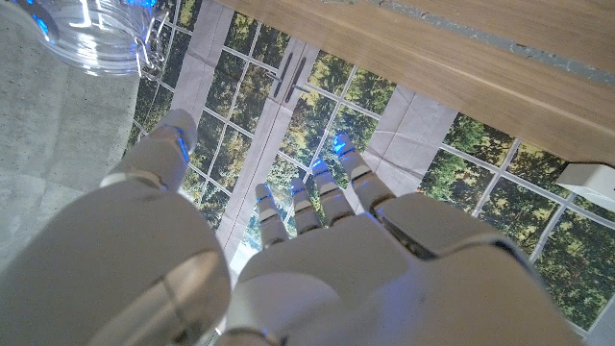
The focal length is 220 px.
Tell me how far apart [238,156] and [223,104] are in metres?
0.176

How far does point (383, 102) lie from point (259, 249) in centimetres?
53.9

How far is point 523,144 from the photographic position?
46.3cm

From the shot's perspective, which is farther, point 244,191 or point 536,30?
point 244,191

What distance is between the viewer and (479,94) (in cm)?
39.0

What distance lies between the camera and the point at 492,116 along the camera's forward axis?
43.7 centimetres

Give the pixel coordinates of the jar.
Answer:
(97,39)

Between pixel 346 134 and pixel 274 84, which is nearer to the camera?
pixel 346 134

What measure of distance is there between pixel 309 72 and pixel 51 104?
2.926 ft

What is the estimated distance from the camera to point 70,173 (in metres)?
0.883

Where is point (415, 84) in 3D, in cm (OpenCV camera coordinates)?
(25.5, -19.5, 48.5)

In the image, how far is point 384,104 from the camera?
555 mm

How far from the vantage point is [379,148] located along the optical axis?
0.560m

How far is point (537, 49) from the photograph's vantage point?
0.243 m

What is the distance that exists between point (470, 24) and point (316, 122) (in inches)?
15.51

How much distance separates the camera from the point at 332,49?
56.9 centimetres

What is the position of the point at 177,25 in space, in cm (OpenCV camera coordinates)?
(-46.9, -52.5, 80.5)

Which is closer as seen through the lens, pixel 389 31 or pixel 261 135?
pixel 389 31
